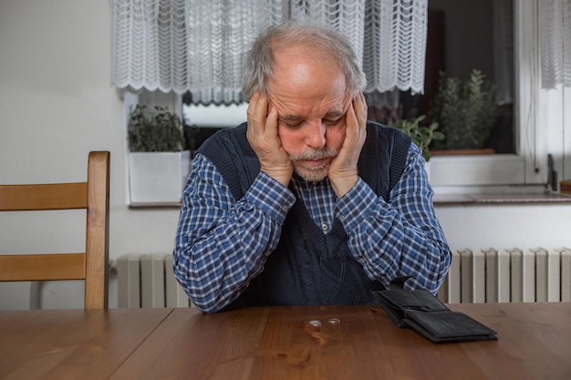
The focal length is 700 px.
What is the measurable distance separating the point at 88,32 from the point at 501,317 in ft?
6.16

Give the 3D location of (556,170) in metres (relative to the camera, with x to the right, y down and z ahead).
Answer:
(1.05, -0.07, 2.72)

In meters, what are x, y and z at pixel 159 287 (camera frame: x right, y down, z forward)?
(-0.45, 0.35, 2.49)

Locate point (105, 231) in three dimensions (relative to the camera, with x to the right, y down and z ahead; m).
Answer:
(-0.38, 0.09, 1.49)

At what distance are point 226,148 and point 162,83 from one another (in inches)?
37.6

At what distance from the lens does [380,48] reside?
251 cm

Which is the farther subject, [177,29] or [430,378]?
[177,29]

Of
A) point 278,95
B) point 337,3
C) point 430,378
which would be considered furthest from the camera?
point 337,3

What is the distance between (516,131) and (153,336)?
81.4 inches

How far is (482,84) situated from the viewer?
2.80 m

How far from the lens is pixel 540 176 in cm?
274

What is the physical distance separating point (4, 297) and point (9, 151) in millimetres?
537

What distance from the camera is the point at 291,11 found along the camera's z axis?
2.47 meters

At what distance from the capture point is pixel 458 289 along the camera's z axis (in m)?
2.48

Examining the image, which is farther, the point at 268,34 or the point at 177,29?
the point at 177,29

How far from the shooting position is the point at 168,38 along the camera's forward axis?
8.18 feet

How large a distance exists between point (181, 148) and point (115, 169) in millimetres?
274

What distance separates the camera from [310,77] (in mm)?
1439

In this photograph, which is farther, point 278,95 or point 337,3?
point 337,3

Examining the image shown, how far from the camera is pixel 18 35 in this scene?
254cm

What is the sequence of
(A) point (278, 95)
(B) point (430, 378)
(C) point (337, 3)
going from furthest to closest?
1. (C) point (337, 3)
2. (A) point (278, 95)
3. (B) point (430, 378)

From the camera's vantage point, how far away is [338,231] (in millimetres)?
1534

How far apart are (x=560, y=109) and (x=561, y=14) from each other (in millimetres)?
386
